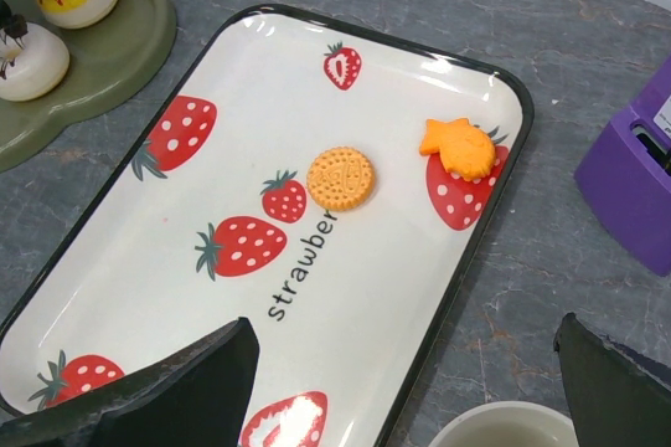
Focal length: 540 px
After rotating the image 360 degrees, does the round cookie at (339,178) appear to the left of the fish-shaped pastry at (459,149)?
yes

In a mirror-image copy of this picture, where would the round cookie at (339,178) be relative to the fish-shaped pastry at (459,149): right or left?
right

